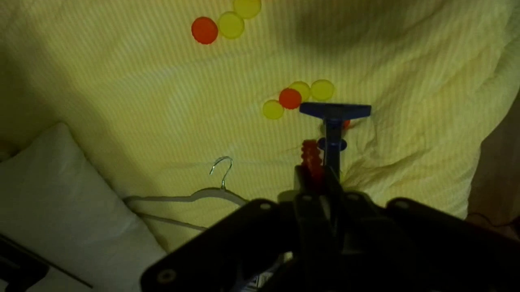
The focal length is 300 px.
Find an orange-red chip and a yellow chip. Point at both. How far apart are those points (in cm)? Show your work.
Orange-red chip: at (204, 29), depth ≈ 36.7 cm
Yellow chip: at (230, 20), depth ≈ 35.7 cm
Difference in the image plane ≈ 3.3 cm
Depth difference = 36.7 - 35.7 = 1.0 cm
Total distance = √(difference in the image plane² + depth difference²) = √(3.3² + 1.0²) = 3.4 cm
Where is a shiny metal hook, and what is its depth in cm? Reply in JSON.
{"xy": [224, 157], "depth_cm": 50.5}
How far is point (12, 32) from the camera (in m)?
0.39
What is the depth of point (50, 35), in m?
0.39
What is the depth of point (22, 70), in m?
0.43
